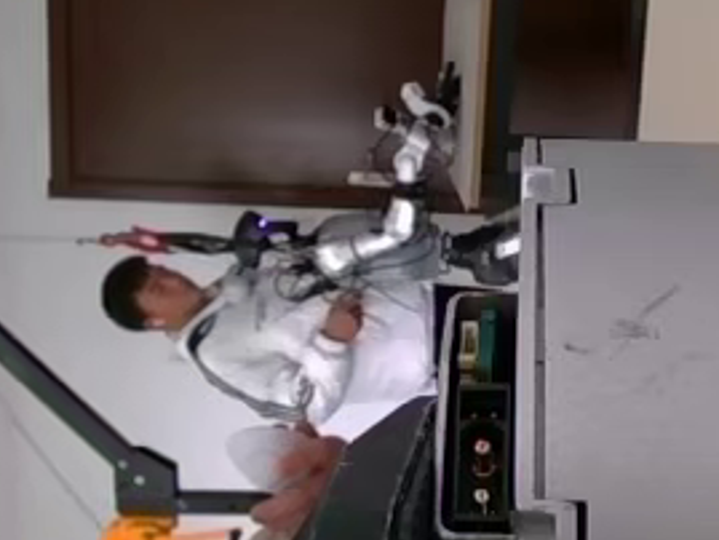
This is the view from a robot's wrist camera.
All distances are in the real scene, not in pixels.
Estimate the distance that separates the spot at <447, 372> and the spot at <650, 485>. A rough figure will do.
1 inch.
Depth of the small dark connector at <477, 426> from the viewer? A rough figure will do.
3 inches.
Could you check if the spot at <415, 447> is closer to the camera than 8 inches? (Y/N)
Y.
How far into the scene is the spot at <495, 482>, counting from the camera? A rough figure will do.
3 inches.
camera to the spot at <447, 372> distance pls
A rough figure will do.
4 inches.
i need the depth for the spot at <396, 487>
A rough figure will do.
3 inches.
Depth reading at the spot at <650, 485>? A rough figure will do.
3 inches.
